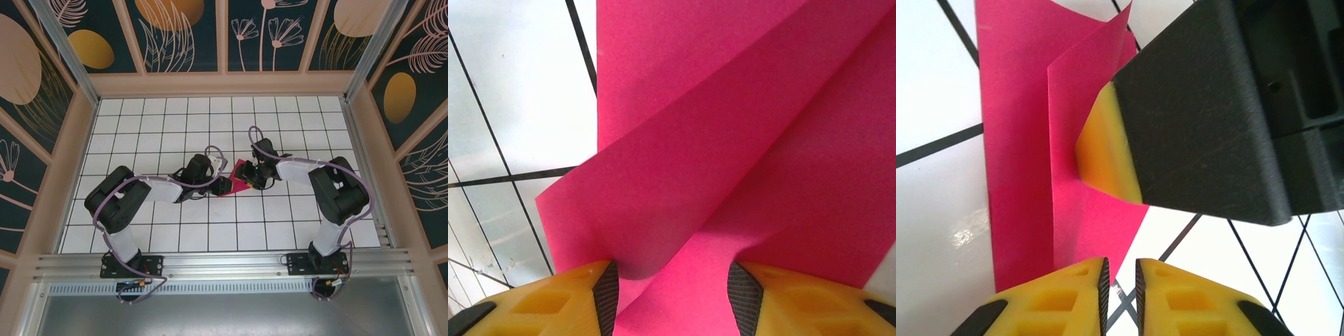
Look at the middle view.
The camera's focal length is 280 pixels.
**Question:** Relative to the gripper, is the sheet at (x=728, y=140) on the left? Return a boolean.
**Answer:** false

